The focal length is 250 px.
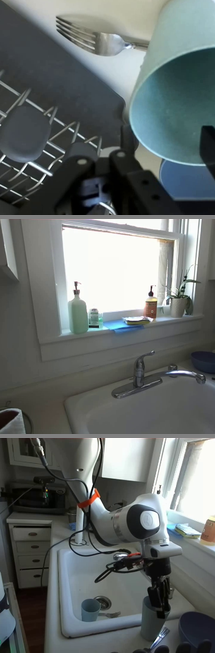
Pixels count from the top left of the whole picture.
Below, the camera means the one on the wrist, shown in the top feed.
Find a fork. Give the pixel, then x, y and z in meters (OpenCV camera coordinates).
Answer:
[106,42], at (-0.001, -0.066, 0.259)

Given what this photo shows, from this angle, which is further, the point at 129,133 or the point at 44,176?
the point at 44,176

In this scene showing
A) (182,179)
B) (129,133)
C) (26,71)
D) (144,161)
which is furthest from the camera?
(144,161)

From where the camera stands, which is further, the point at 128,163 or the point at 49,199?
the point at 128,163

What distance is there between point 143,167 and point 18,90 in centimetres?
21.9

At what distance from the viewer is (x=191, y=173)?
335mm

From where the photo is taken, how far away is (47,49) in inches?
10.98

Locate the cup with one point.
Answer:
(202, 79)

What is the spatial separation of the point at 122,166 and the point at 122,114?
0.213m

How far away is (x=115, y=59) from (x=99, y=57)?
0.062ft

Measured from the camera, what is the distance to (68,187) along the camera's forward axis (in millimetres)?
100

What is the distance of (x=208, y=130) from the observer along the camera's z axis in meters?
0.153

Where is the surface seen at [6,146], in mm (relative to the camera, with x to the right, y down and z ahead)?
(-80, 31, 204)

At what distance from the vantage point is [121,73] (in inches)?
11.62

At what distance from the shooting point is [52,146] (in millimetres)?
353

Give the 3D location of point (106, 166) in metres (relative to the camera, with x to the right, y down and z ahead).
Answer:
(-0.001, 0.028, 0.122)

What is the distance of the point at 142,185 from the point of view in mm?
93

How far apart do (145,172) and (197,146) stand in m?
0.085

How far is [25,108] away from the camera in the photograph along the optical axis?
238 millimetres
